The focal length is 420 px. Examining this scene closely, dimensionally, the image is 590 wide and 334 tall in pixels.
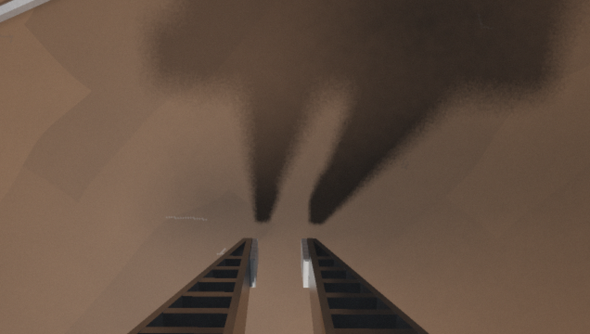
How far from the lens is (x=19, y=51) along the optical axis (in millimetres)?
146

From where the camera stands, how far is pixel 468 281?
0.547 ft

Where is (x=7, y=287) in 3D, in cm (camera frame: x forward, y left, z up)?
(16.7, 11.6, -4.9)

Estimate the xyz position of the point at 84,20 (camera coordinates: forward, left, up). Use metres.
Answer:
(0.143, 0.075, 0.052)

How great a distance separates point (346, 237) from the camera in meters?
0.163

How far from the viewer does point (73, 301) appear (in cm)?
16.9

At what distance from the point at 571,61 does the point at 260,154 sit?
11.4cm

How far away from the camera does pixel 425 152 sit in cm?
15.5

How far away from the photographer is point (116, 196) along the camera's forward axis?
0.158 meters

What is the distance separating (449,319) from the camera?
0.170m

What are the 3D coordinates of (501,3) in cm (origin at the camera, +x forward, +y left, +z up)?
(14.3, -7.0, 5.6)

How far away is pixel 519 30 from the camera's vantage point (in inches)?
5.72

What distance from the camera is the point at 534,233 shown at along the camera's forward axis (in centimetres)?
16.2
